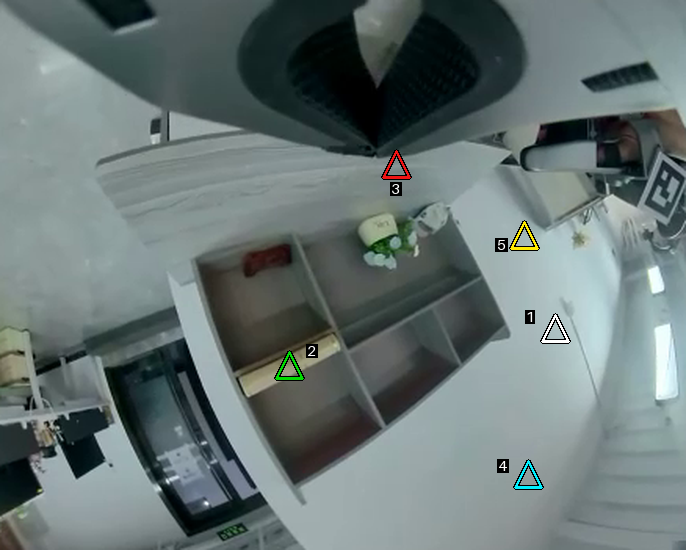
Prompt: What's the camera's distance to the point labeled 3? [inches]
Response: about 20.2 inches

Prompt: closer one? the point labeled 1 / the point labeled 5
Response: the point labeled 1

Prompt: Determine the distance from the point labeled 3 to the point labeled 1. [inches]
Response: about 58.1 inches

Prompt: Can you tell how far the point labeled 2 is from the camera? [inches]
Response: about 19.1 inches

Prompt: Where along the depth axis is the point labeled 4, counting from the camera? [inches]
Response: about 28.4 inches

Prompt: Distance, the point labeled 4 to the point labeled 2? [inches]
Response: about 50.4 inches

